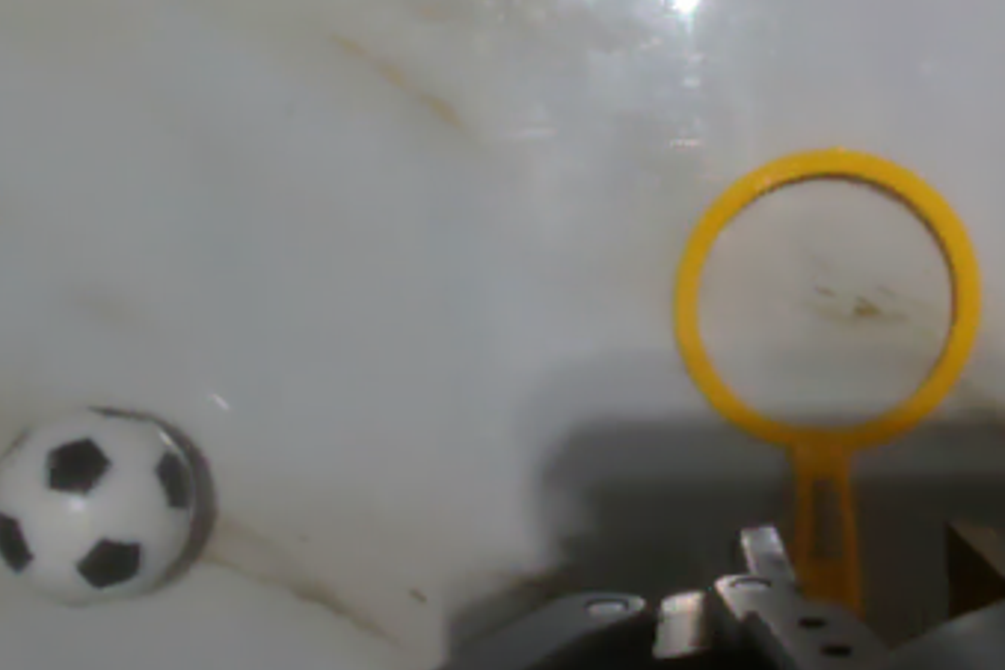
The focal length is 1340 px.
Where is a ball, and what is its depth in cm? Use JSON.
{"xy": [93, 523], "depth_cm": 23.3}
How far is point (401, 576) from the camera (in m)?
0.267
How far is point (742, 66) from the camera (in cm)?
26.2
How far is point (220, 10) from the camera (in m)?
0.260
